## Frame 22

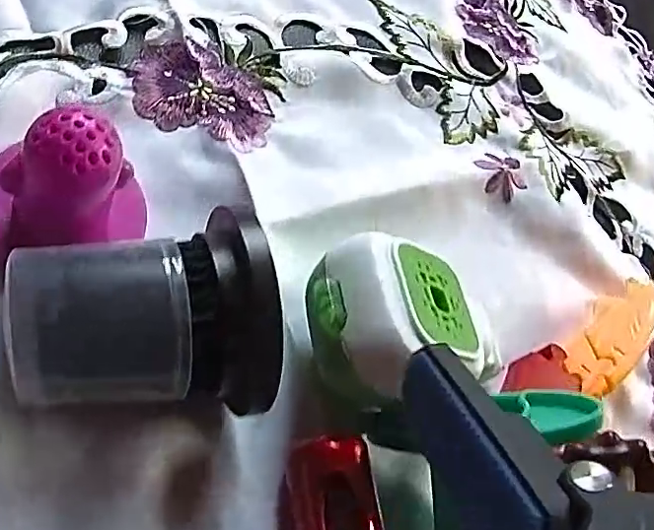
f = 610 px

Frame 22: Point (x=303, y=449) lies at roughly 6.8 inches from the camera.
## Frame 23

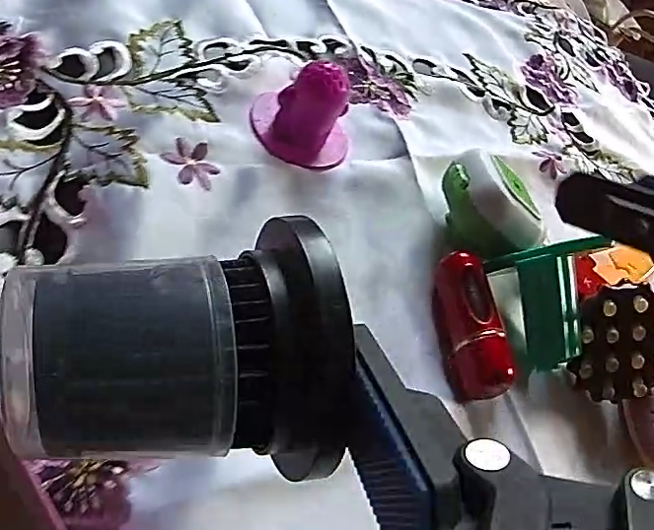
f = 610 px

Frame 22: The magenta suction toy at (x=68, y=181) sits 5.9 inches from the camera.
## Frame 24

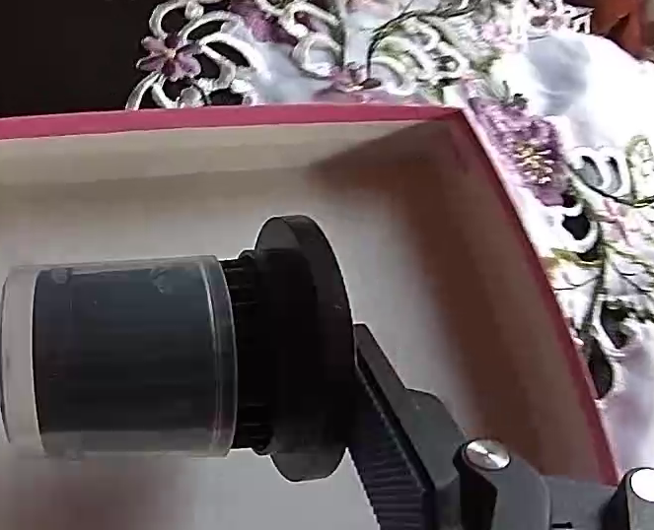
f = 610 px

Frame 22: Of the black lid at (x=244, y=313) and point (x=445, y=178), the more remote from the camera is point (x=445, y=178).
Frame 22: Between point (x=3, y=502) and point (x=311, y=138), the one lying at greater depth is point (x=311, y=138).
